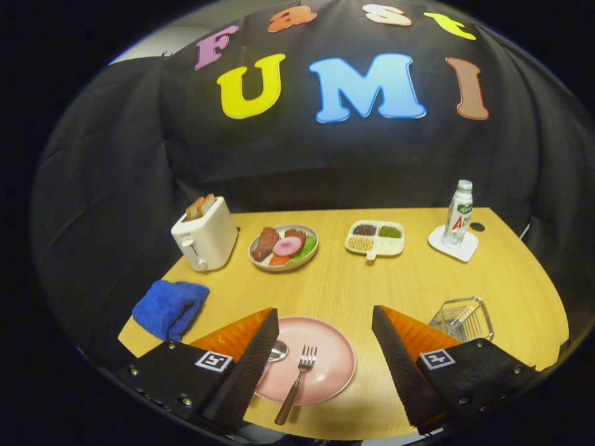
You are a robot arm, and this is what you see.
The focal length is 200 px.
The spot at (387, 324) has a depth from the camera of 10 centimeters.
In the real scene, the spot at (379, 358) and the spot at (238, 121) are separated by 79 centimeters, point to point.
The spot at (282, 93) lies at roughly 49 centimeters from the camera.
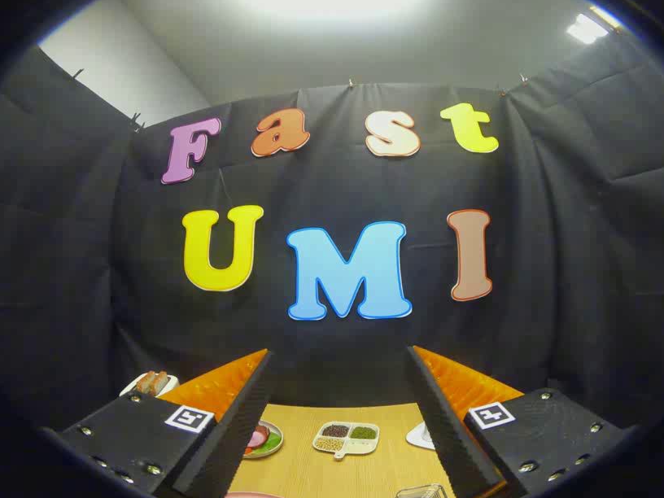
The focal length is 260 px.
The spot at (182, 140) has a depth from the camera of 56 centimeters.
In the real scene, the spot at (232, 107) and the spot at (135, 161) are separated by 34 centimeters, point to point.
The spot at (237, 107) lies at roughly 55 centimeters from the camera.
